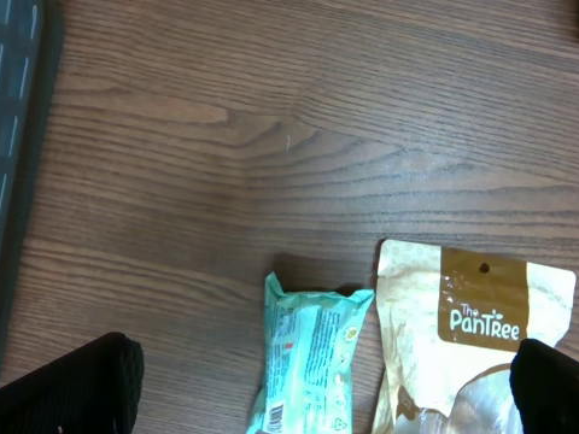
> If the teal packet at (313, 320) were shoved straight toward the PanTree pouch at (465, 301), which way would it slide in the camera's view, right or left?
right
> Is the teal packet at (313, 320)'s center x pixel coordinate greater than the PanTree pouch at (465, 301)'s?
no
